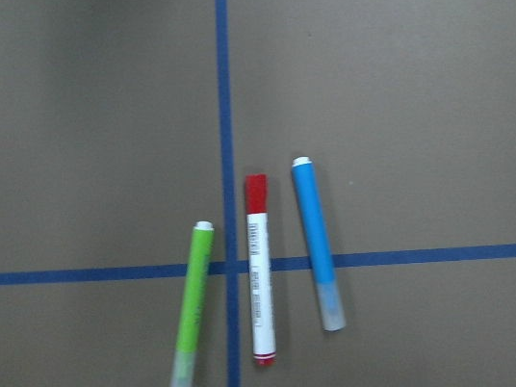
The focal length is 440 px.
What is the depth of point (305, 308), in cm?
34.8
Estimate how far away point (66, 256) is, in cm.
36.7
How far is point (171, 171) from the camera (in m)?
0.37
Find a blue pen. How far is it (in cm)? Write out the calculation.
Position in the image: (332, 317)
Endpoints: (300, 157), (335, 329)
Size in the image = √((335 − 300)² + (329 − 157)²) = 176 px
Real size ≈ 13.4 cm
Depth = focal length × real size / size in the image = 440 × 13.4 / 176 = 33.5 cm
